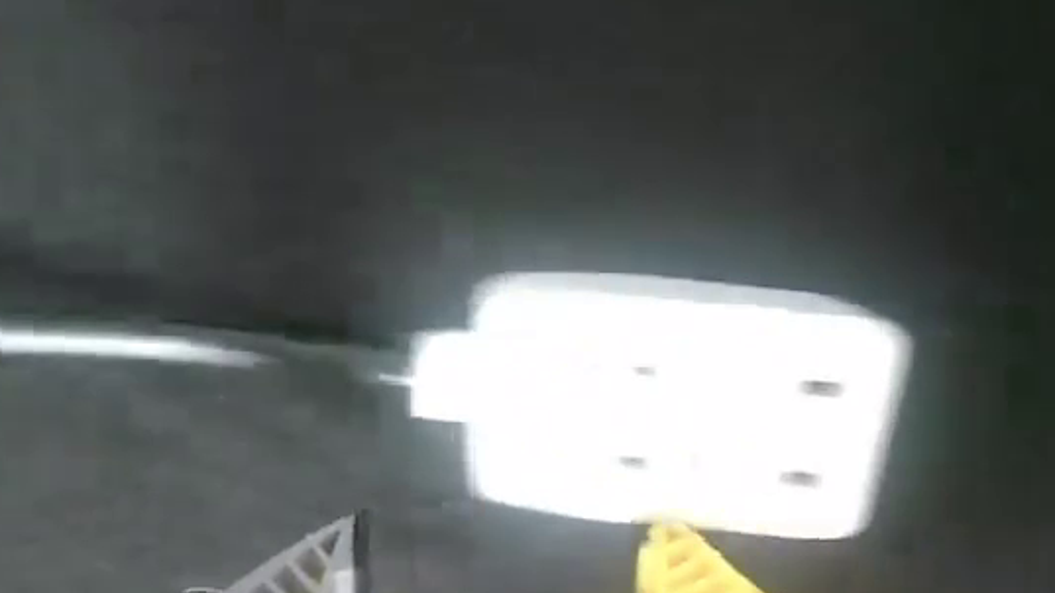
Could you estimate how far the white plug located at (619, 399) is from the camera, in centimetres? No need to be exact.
13 cm
